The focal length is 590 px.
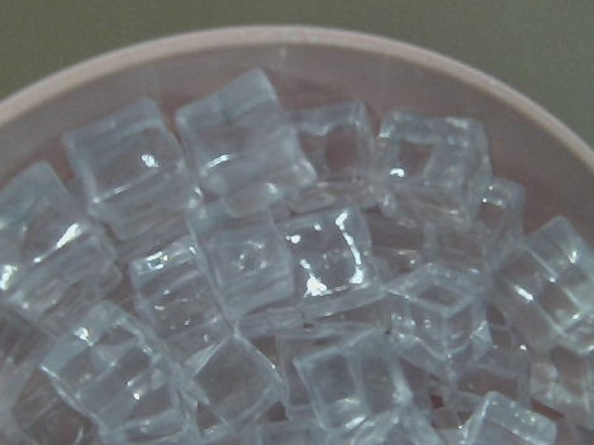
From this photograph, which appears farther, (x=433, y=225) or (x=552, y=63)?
(x=552, y=63)

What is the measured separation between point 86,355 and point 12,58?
10.4 centimetres

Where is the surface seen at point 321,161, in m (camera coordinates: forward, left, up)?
(0.139, -0.006, 0.014)

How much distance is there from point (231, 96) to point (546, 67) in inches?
6.14

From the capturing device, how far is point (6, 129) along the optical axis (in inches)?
4.14

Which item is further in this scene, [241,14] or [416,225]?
[241,14]

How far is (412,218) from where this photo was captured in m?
0.148

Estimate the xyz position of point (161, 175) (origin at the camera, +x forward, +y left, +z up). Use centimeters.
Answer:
(12.4, 2.8, 1.0)

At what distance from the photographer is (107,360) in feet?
0.476

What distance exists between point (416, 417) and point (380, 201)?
58 millimetres

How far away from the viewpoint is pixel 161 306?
0.477 ft

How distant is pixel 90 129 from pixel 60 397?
7.1 centimetres

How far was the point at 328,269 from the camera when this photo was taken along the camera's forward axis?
14.6 cm

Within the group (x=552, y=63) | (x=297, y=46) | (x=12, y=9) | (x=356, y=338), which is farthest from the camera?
(x=552, y=63)

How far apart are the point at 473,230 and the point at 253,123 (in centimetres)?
6.0

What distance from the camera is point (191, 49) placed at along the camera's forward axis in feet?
0.358

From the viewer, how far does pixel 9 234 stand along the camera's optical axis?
12.1 cm

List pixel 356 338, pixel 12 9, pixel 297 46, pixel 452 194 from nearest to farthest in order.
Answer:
pixel 297 46, pixel 452 194, pixel 356 338, pixel 12 9

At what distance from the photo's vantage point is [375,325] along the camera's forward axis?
0.504 feet

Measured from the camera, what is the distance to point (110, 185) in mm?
122

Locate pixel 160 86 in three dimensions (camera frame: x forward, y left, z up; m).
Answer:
(0.114, 0.026, 0.026)

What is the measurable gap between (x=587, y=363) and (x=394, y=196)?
62mm

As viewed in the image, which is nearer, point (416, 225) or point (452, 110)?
point (452, 110)
